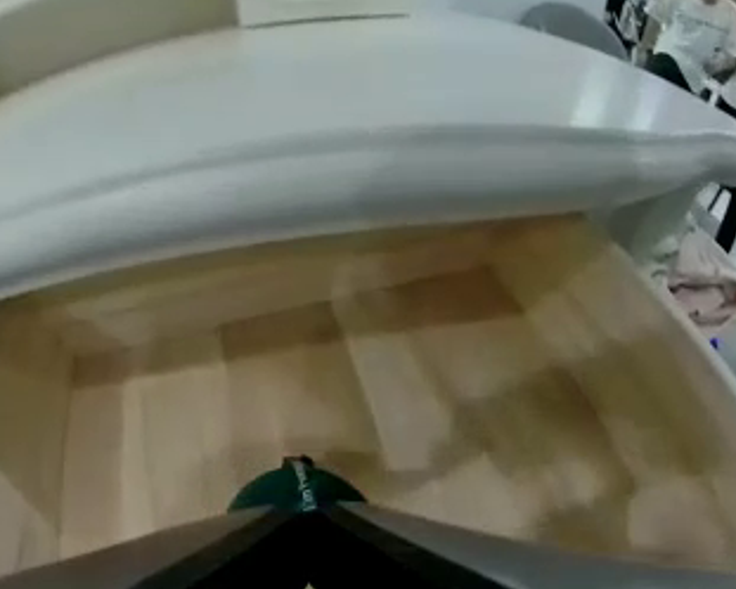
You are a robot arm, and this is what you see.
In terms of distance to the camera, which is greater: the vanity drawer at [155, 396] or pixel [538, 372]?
pixel [538, 372]

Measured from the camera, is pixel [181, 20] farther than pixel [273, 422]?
yep

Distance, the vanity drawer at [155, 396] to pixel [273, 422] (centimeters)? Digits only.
6.8

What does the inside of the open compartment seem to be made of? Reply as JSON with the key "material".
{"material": "wood"}

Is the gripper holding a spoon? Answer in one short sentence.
No, the gripper isn't holding a spoon.

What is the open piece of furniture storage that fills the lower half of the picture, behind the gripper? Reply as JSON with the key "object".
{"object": "drawer"}

